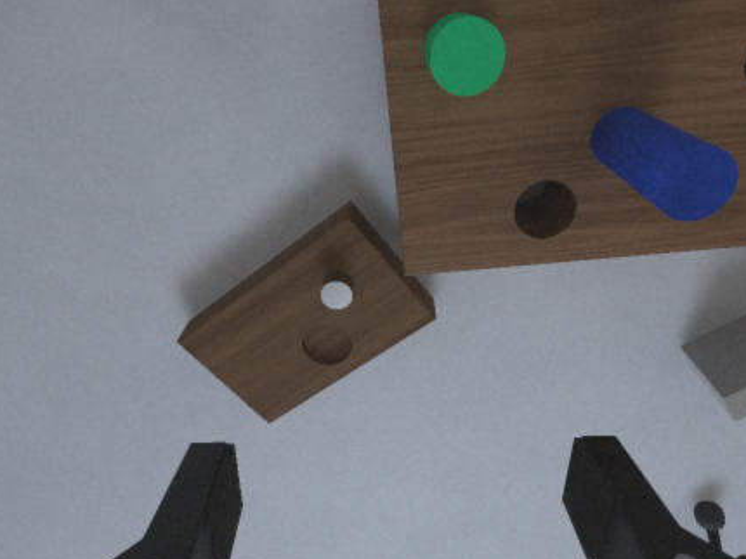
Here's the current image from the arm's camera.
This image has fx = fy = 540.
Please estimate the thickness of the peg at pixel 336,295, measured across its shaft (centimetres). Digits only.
1
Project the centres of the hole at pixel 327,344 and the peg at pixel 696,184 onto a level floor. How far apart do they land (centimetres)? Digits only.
12
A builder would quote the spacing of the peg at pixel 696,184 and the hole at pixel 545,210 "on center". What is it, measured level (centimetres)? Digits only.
3
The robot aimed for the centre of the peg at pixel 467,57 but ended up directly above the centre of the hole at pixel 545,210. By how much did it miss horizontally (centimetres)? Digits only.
5
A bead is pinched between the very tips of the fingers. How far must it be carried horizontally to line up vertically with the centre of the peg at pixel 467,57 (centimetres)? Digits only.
9
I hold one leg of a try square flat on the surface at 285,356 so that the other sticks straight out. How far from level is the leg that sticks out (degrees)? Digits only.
90
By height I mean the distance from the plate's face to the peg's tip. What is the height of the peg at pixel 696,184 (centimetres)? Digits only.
4
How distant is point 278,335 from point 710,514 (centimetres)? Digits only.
21
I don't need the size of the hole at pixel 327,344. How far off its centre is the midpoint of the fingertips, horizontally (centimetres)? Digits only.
3
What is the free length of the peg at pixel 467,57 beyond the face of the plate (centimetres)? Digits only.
2
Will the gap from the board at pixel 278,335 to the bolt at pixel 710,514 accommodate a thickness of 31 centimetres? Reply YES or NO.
NO
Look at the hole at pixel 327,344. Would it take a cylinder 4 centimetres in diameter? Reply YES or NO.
NO
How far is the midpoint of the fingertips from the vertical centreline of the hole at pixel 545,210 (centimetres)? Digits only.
6
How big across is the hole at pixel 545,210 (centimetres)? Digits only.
2
